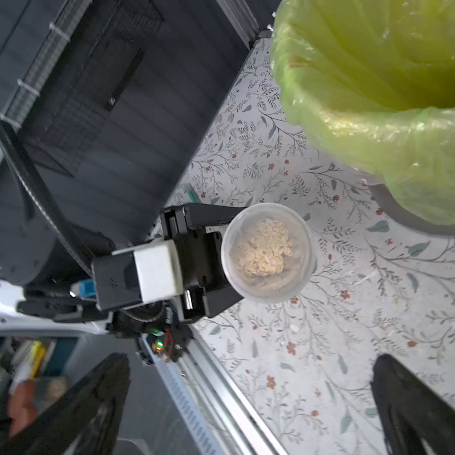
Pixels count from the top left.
(1) Which side would I find the yellow-green bag at (451, 118) on relative to my fingers, left or right?
Solution: right
(2) To line the tool tip up with the yellow-green bag at (451, 118), do you move up or down in the image?
Solution: up
